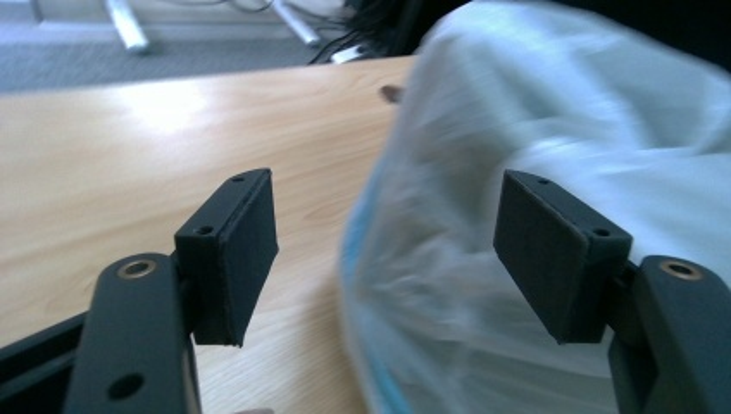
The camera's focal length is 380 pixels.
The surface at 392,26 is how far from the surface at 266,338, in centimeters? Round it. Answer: 187 centimeters.
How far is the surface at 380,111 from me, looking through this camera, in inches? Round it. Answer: 18 inches.
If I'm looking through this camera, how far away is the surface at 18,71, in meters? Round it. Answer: 1.13 meters.
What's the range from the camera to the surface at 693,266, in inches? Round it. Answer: 3 inches.
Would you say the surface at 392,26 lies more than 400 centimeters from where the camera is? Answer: No.
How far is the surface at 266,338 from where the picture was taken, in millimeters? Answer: 248 millimeters.
